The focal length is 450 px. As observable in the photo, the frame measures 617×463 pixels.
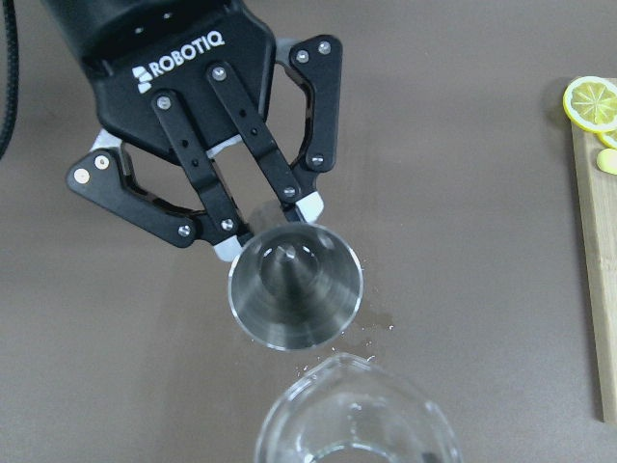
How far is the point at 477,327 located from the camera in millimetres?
403

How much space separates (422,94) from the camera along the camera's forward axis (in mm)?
435

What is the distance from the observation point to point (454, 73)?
1.450 ft

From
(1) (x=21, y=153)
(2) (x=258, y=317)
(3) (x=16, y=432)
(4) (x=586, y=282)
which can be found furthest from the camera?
(4) (x=586, y=282)

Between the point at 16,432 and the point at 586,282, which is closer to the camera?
the point at 16,432

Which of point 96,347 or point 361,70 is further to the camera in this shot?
point 361,70

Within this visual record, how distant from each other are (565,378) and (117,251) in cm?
41.5

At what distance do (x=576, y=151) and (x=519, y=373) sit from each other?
0.220 m

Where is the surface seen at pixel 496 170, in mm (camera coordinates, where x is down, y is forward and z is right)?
(-58, 430, 180)

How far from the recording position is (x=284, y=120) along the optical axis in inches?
16.38

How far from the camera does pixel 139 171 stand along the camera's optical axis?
1.294 ft

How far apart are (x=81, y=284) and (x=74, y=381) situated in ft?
0.258

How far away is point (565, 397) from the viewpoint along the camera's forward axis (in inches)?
15.79

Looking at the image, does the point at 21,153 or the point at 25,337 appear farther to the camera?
the point at 21,153

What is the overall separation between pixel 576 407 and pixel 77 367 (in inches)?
17.14

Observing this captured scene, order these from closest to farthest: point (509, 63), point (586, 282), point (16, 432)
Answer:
point (16, 432) → point (586, 282) → point (509, 63)

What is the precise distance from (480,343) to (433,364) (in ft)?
0.157

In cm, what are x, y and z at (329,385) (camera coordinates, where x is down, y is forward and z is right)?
(13.3, 38.2, 1.7)

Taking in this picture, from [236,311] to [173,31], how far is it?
4.62 inches

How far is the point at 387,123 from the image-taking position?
0.426 meters

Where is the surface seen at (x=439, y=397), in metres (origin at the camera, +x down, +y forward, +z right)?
(0.147, 0.390, 0.113)

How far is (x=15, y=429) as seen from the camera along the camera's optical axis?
1.153 feet

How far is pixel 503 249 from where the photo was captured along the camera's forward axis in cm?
41.8
